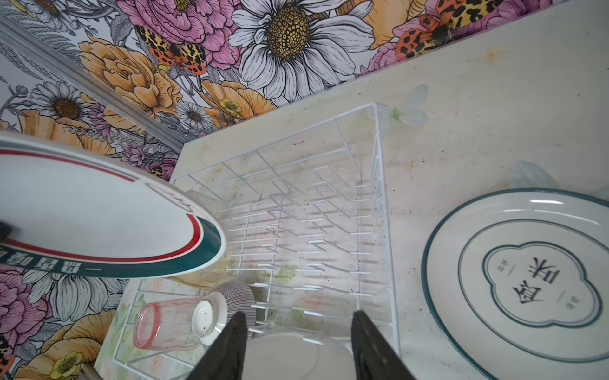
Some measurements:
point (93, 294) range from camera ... 0.650 meters
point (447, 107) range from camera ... 0.329 meters
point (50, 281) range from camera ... 0.581 meters
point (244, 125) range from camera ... 0.638 meters
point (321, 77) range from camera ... 0.503 meters
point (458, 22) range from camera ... 0.363 meters
